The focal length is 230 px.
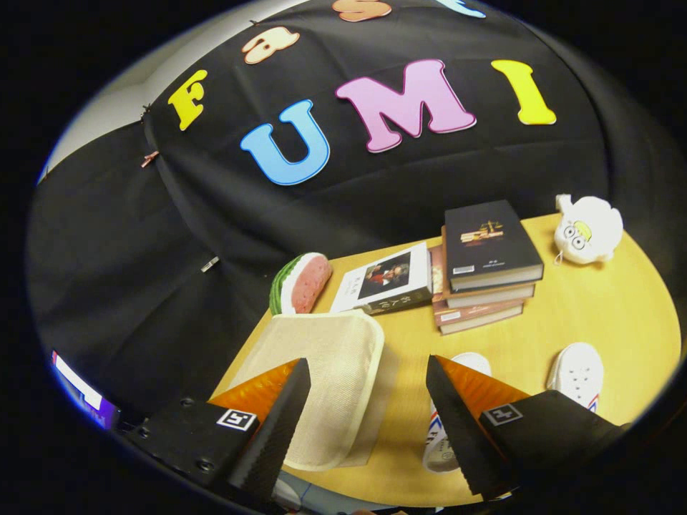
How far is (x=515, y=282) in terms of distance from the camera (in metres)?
0.327

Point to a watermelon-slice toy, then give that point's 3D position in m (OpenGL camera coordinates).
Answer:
(300,282), at (-0.126, -0.083, -0.668)

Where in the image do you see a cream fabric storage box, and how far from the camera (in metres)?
(326, 371), 0.253 metres

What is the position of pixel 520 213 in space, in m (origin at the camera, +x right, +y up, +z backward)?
(0.642, 0.197, -0.670)

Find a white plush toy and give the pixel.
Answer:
[587,228]

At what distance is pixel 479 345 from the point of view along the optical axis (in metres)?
0.346

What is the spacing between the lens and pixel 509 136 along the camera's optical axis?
52.5 centimetres

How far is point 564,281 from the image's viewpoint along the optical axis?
0.337 m

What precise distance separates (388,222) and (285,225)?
0.432 m

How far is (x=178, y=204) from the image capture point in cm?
96.8

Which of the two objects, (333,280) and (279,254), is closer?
(333,280)

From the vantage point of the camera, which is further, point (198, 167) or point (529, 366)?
point (198, 167)

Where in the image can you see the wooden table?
(584, 315)

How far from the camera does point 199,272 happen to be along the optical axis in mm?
1070

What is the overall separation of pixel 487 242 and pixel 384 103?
0.590m

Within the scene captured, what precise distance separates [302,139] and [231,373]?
950 millimetres

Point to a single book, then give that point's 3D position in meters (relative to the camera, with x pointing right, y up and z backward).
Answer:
[387,279], at (0.106, -0.060, -0.559)

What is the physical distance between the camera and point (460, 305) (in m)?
0.397

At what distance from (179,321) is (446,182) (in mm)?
1323

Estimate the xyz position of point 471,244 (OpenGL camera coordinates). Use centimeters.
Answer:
(25.9, 3.3, -42.5)

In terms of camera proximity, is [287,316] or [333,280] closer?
[287,316]

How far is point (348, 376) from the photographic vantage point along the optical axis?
239 millimetres
